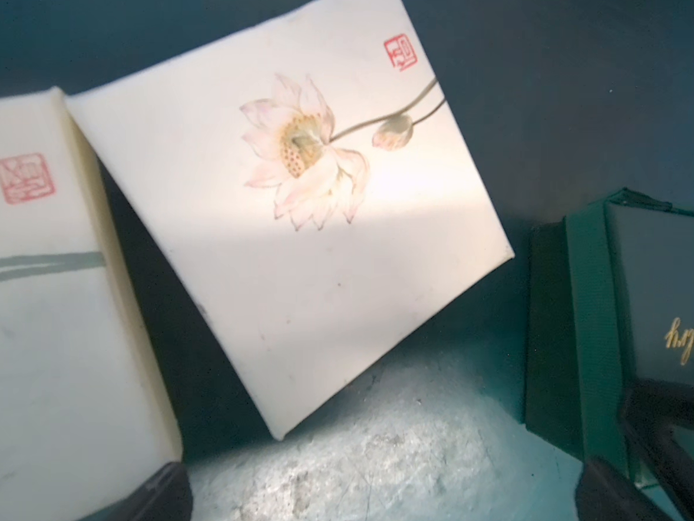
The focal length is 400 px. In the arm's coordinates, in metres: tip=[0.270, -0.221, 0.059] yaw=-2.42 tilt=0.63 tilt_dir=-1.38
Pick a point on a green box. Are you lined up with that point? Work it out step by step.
Green box: at (568, 326)
Going straight down, the gripper lands at: (337, 396)
Error right in the picture ≈ 0.082 m
Error up in the picture ≈ 0.021 m
Picture right, in the arm's axes = (cos(yaw), sin(yaw)) = (cos(-2.42), sin(-2.42)) = (-0.751, -0.661)
Picture up, in the arm's axes = (-sin(yaw), cos(yaw)) = (0.661, -0.751)
Move = error right · picture right + error up · picture up = 0.082 · (-0.751, -0.661) + 0.021 · (0.661, -0.751) = (-0.048, -0.070) m
New position = tip + move = (0.270, -0.221) + (-0.048, -0.070) = (0.222, -0.291) m
Distance to move = √((-0.048)² + (-0.070)²) = 0.085 m
Lined up (within 0.02 m)? 0.085 ≥ 0.02, so no
